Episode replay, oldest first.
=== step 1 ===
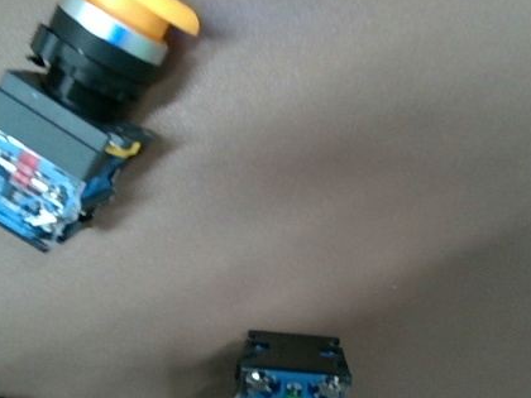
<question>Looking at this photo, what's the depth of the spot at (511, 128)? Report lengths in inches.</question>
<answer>6.0 inches</answer>
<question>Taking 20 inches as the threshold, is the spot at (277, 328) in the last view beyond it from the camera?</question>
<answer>no</answer>
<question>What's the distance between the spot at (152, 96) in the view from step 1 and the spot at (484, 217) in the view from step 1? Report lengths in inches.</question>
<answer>4.5 inches</answer>
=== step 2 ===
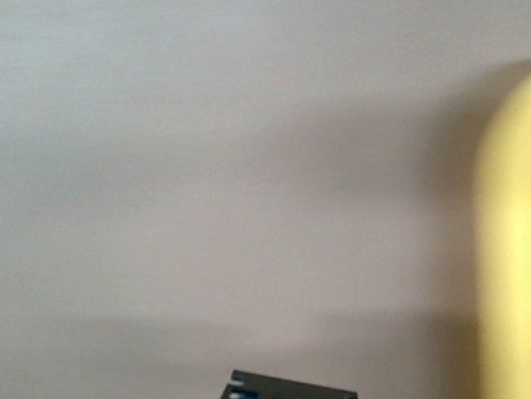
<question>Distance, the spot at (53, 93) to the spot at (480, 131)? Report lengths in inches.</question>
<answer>5.8 inches</answer>
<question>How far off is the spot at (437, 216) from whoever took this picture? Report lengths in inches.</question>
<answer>8.3 inches</answer>
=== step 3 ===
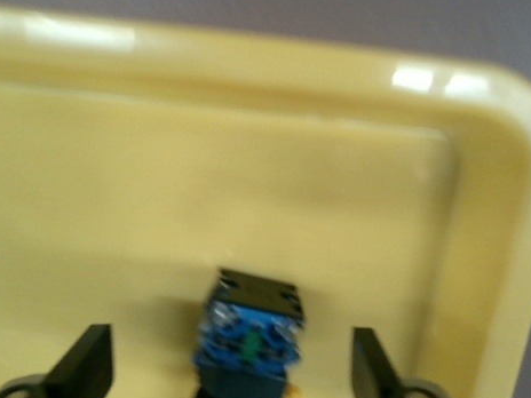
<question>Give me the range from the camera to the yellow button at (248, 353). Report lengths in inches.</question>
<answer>6.1 inches</answer>
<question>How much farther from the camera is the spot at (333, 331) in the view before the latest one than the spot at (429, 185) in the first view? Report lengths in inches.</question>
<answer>2.7 inches</answer>
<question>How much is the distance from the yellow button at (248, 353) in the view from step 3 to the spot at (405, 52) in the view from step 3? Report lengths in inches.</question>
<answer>4.8 inches</answer>
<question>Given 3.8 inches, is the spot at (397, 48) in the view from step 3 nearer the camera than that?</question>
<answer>no</answer>
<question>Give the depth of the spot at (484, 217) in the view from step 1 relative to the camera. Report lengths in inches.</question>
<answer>6.2 inches</answer>
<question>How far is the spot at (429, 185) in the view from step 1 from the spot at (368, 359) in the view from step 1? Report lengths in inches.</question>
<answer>2.5 inches</answer>
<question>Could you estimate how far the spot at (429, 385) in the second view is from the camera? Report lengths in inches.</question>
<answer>8.8 inches</answer>
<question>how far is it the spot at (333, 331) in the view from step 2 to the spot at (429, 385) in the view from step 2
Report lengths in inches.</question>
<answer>1.7 inches</answer>
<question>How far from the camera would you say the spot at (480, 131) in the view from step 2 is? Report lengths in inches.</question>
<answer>8.1 inches</answer>
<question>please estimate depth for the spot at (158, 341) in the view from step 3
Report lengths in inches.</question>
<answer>7.4 inches</answer>
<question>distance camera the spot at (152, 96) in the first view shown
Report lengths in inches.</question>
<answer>6.3 inches</answer>
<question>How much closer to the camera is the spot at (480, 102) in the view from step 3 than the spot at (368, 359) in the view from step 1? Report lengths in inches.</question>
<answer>1.1 inches</answer>
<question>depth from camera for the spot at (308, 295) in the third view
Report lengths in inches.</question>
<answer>7.2 inches</answer>
